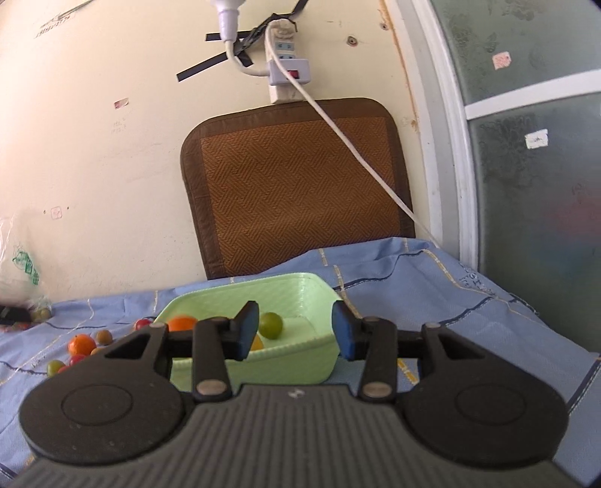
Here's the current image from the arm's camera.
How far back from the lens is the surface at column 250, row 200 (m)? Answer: 0.452 m
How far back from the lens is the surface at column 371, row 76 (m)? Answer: 0.456 m
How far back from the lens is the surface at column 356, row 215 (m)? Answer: 0.477 m
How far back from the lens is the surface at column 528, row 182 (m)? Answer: 0.269 m
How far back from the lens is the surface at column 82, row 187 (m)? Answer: 0.428 m
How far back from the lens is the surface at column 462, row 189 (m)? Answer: 0.399 m
